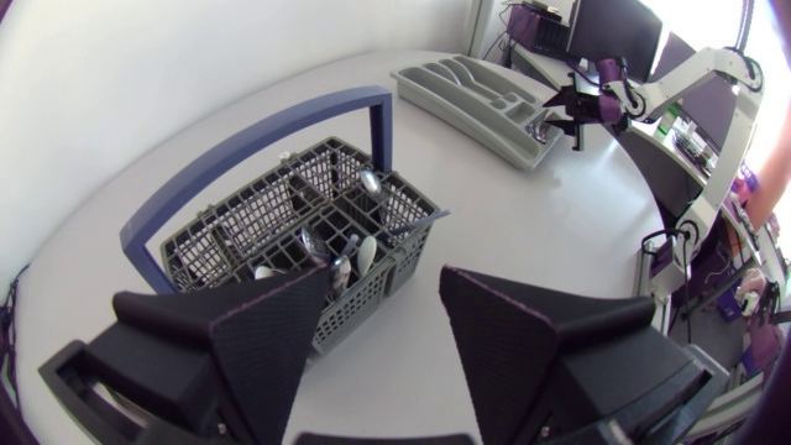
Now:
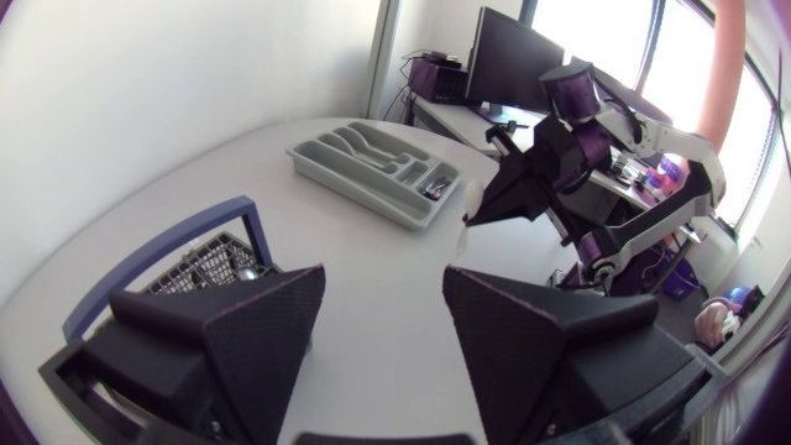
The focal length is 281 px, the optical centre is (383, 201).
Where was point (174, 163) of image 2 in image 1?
[265, 82]
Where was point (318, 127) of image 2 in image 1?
[422, 57]
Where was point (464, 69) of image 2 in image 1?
[565, 23]
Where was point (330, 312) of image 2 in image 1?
[434, 240]
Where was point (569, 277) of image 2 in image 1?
[661, 251]
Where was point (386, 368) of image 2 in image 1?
hidden
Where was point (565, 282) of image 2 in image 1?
[657, 255]
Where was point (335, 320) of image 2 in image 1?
[438, 250]
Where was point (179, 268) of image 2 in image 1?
[277, 173]
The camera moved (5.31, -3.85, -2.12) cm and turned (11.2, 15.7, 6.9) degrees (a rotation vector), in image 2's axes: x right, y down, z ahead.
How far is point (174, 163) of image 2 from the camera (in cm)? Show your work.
Same point in image 1: (265, 82)
Lens distortion: too large to triangulate
Depth ≈ 57.8 cm
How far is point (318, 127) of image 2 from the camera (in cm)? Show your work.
Same point in image 1: (422, 57)
Lens distortion: too large to triangulate
Depth ≈ 86.7 cm
